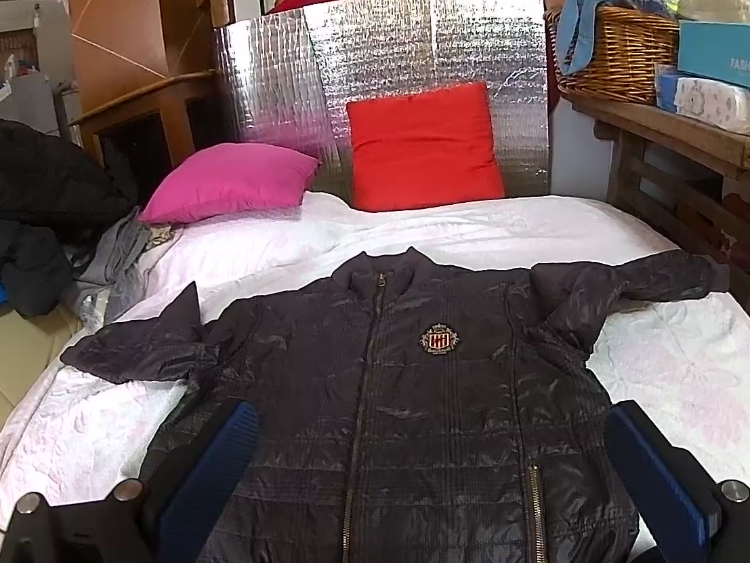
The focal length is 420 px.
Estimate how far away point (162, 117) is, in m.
0.930
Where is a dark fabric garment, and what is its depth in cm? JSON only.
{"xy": [403, 440], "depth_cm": 39.1}
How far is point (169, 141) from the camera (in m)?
0.969
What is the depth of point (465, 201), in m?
1.028
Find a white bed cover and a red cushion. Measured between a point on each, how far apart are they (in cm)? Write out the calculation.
White bed cover: pixel (704, 373), depth ≈ 42.5 cm
Red cushion: pixel (421, 149), depth ≈ 105.8 cm
Difference across the image ≈ 57.5 cm
Depth difference = 105.8 − 42.5 = 63.3 cm
Straight-line distance = √(difference across the image² + depth difference²) = √(57.5² + 63.3²) = 85.5 cm
